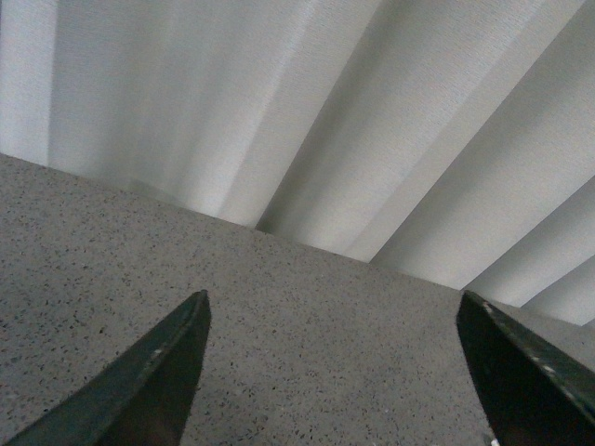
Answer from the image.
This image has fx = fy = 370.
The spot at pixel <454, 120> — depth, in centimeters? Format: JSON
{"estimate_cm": 33.4}
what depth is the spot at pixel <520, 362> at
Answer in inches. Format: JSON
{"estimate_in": 3.0}
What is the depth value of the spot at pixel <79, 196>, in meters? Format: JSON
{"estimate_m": 0.310}
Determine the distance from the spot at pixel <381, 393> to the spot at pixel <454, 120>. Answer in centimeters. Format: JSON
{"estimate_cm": 24.8}
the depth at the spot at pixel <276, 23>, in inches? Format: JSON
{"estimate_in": 10.8}
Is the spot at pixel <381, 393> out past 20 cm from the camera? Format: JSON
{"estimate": true}
